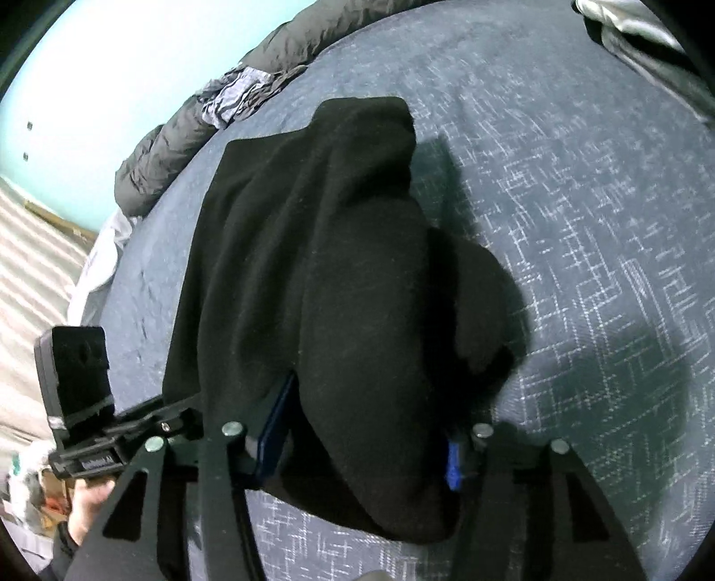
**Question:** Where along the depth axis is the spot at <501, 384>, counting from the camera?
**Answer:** 9.4 centimetres.

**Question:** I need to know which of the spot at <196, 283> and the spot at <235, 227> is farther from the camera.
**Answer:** The spot at <196, 283>.

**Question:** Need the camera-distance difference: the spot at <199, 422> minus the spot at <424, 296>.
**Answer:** 4.3 centimetres.

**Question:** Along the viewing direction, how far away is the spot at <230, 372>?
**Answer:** 13.2 centimetres.

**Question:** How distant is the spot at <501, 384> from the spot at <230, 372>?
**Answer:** 12.9 centimetres.

